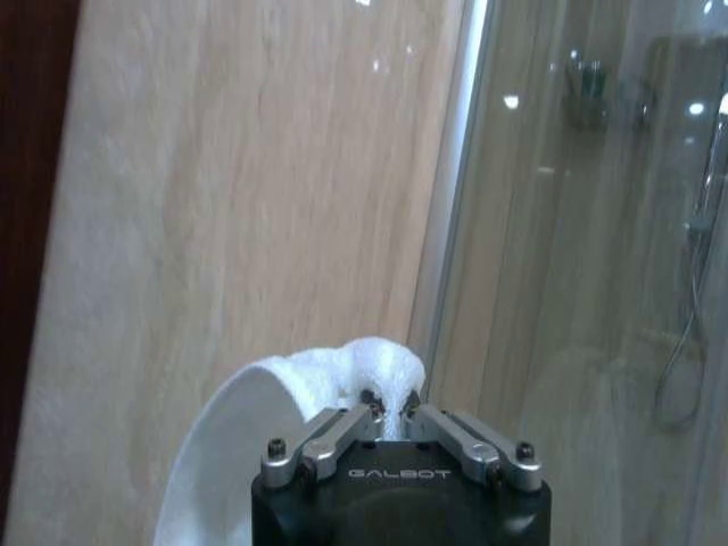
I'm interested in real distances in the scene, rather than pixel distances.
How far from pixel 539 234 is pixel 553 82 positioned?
185 millimetres

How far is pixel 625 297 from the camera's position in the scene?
493mm

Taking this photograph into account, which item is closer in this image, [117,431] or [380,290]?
[117,431]

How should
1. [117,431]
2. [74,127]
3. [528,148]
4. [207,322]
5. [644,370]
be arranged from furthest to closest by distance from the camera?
[528,148], [644,370], [207,322], [117,431], [74,127]

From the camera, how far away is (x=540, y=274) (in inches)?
21.78

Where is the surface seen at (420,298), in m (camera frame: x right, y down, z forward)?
(0.082, 0.024, 0.612)

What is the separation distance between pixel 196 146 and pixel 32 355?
16.7cm

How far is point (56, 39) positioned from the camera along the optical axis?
0.235 metres

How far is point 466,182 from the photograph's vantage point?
62.2 cm

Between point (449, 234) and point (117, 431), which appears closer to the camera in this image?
point (117, 431)

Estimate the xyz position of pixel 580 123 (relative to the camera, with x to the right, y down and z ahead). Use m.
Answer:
(0.313, -0.175, 0.550)

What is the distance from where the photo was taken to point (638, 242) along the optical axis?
0.493 metres

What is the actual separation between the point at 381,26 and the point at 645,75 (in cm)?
37.1

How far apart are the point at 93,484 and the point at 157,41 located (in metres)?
0.273

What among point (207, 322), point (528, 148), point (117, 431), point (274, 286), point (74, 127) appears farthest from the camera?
point (528, 148)

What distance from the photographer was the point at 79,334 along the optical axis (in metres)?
0.278

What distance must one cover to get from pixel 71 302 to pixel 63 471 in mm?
100

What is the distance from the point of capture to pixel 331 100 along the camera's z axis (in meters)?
0.434

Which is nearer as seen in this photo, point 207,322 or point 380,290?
point 207,322

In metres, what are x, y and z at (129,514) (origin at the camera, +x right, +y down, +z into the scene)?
(-0.213, 0.155, 0.323)

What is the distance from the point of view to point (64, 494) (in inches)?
11.21

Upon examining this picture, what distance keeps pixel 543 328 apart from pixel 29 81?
1.908 feet

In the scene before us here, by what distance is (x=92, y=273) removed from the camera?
280mm
